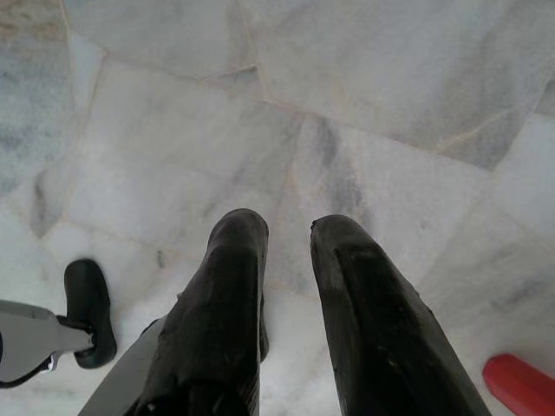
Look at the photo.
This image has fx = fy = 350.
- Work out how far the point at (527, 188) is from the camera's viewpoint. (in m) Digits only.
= 0.634
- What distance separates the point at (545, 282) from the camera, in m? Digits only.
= 0.632
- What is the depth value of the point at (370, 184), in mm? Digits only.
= 636
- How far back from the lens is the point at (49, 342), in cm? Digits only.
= 46.9
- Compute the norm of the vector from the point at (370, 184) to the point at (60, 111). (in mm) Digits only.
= 587
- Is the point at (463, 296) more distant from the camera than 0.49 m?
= Yes.
